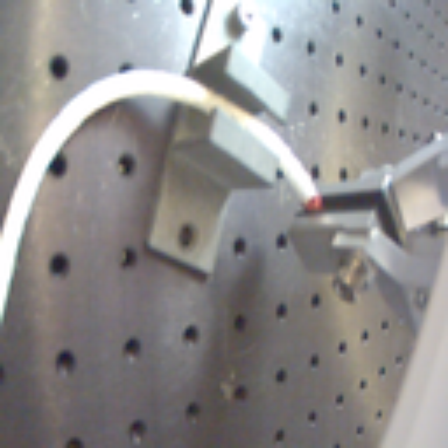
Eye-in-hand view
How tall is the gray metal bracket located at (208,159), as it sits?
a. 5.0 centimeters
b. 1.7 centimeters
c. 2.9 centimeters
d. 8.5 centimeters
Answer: c
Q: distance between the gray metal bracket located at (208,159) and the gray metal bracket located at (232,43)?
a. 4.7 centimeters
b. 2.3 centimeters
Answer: a
